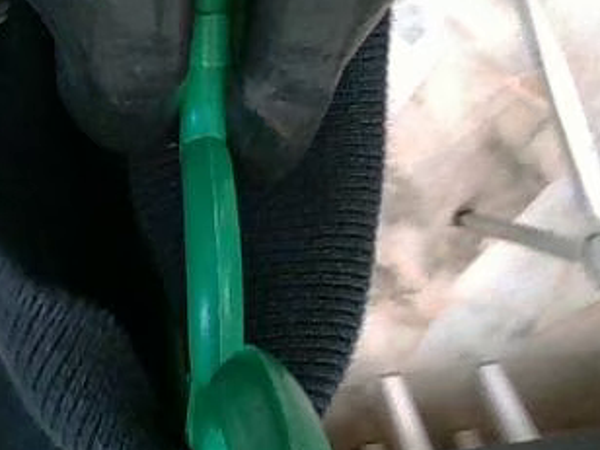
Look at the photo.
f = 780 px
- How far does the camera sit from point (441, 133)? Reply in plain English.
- Around 106.0 cm.
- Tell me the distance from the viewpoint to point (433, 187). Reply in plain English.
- About 112.2 cm from the camera.
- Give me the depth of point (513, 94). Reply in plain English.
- The depth is 104.3 cm.
